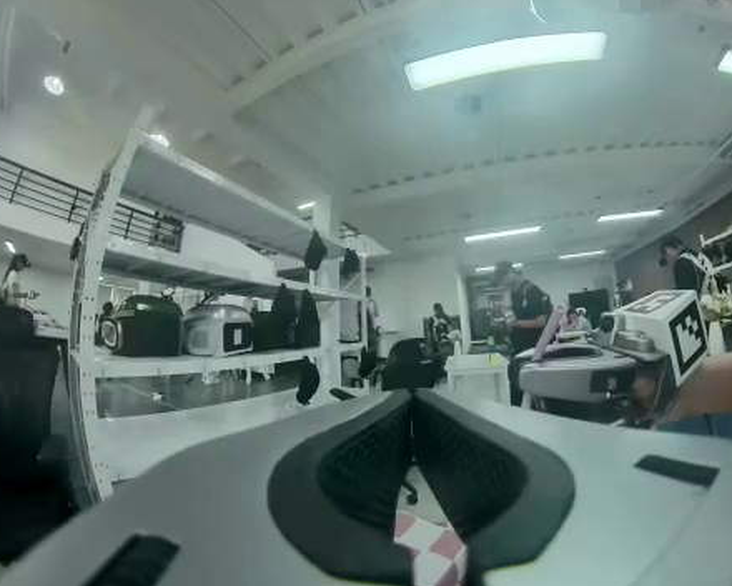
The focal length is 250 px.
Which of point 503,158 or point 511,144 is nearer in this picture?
point 511,144

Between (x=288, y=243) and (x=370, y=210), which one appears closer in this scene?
(x=288, y=243)

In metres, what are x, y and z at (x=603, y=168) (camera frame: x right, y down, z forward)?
(2.858, -1.487, 2.041)

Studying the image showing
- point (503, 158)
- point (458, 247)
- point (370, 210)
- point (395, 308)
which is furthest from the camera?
point (395, 308)

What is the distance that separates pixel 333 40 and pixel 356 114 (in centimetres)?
85.5

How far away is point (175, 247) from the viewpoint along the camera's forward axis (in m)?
7.048

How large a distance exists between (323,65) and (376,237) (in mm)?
3115

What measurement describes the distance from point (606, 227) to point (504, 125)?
166.24 inches

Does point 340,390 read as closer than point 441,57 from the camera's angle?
No

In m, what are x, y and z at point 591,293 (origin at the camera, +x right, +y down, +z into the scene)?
(5.703, 0.133, 4.935)

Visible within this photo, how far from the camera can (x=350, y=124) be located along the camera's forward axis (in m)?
2.010

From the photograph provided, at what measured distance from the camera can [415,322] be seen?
579.4 cm

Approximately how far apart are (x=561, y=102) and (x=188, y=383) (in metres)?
6.100

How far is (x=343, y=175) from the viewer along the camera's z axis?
287.3 cm

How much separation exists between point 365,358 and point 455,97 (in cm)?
242.6

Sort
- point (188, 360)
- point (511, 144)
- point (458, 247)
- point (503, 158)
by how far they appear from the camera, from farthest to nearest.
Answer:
point (458, 247) → point (503, 158) → point (511, 144) → point (188, 360)

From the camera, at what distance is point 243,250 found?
5200 millimetres

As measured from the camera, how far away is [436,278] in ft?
18.242

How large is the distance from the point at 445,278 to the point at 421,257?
29.09 inches

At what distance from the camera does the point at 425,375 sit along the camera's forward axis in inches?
58.79

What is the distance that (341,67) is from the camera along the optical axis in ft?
4.630

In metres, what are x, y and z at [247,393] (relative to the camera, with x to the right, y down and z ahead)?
(-1.788, 1.507, 3.565)

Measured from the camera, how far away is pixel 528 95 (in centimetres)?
143.6
